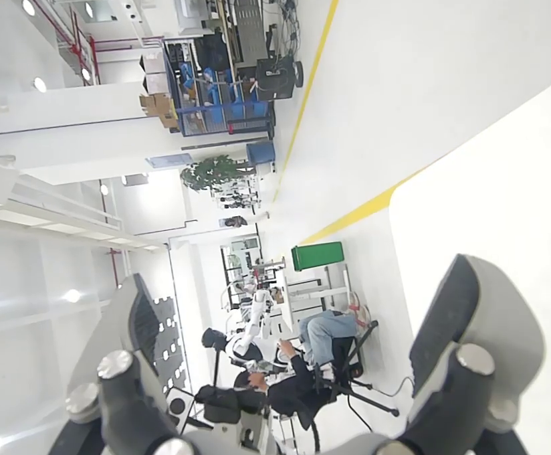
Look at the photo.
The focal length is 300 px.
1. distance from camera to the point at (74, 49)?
6.18 meters
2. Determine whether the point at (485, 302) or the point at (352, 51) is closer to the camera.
the point at (485, 302)
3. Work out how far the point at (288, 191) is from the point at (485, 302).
4.90 meters
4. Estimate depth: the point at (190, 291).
7.17 meters
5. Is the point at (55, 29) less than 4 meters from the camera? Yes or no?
no
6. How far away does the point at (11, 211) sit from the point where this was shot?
4.67 meters
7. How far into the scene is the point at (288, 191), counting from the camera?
4.94 meters
